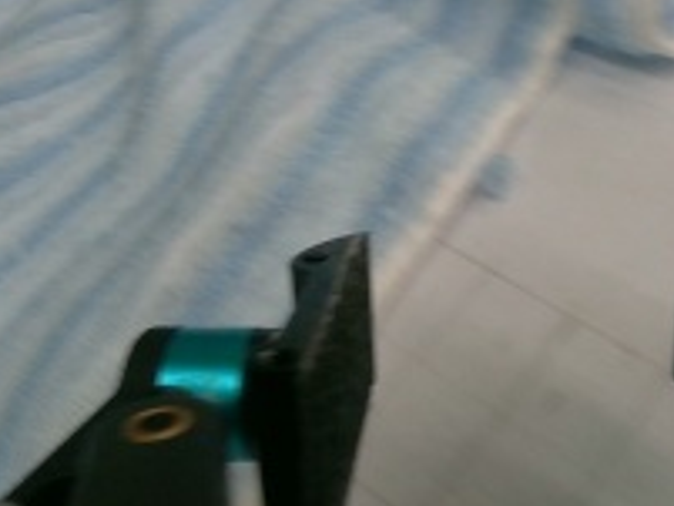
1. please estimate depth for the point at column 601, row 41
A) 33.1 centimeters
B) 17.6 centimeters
B
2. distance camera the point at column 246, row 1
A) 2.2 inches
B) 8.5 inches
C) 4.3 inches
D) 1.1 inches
B
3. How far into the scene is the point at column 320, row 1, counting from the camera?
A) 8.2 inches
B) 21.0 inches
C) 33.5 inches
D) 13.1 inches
A
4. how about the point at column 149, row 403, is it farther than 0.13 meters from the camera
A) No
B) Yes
A
